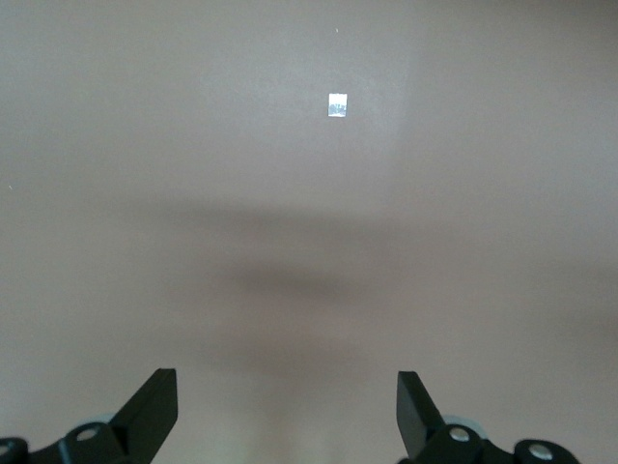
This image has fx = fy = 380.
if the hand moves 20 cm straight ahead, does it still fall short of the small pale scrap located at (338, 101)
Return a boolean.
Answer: True
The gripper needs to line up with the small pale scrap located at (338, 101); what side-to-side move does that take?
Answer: 0.045 m right.
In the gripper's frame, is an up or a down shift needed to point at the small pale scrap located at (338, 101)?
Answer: Up.
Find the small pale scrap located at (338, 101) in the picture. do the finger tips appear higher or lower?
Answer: Lower.
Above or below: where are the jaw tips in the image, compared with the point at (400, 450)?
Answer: Above.
